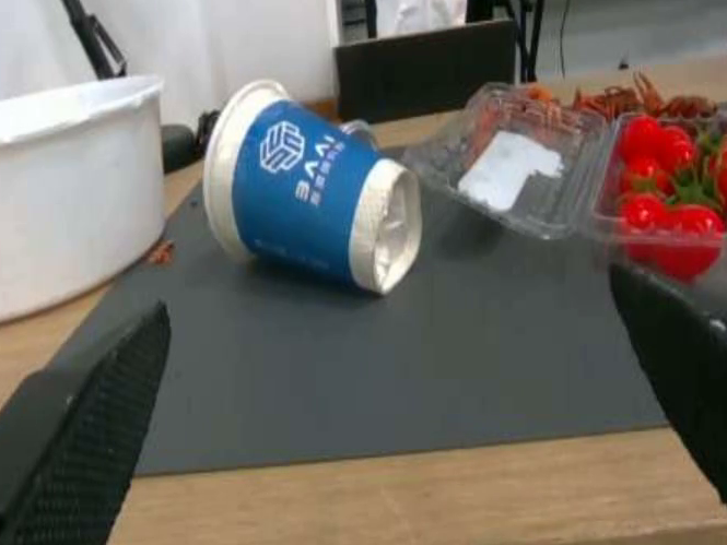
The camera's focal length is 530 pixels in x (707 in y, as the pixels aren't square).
* **the blue cup length estimate:** 13 cm
* **range to the blue cup:** 30 cm
